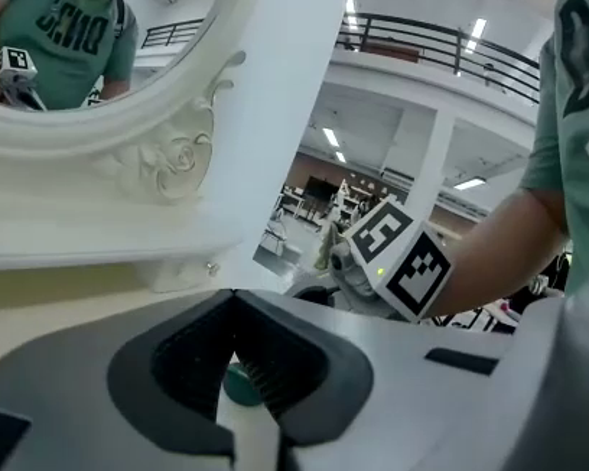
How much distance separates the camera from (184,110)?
0.263 meters

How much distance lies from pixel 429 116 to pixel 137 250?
3448 millimetres

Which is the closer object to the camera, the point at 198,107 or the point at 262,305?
the point at 262,305

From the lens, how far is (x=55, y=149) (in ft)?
0.422

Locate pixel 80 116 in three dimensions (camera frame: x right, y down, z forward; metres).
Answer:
(-0.234, -0.122, 0.141)

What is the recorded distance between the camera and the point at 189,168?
1.116ft

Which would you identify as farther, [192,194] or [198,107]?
[192,194]

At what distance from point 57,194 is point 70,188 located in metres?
0.018

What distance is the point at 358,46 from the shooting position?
2.598 m

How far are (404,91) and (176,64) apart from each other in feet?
10.145

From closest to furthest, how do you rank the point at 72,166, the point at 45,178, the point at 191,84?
the point at 45,178, the point at 72,166, the point at 191,84

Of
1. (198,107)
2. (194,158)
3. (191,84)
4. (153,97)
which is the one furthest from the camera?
(194,158)

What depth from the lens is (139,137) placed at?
222 millimetres

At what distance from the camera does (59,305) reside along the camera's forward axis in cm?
15.9

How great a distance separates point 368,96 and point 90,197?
3416mm

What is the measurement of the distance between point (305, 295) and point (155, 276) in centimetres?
20.0

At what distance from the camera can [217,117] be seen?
0.338m

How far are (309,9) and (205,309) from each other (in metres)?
0.771

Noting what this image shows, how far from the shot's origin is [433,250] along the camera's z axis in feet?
0.567

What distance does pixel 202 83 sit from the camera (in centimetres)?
26.2

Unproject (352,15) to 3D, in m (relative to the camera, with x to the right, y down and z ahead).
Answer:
(1.190, -3.372, 2.439)

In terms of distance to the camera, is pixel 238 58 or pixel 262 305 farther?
pixel 238 58

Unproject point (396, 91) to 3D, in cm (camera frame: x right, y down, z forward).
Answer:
(141.4, -174.0, 240.0)
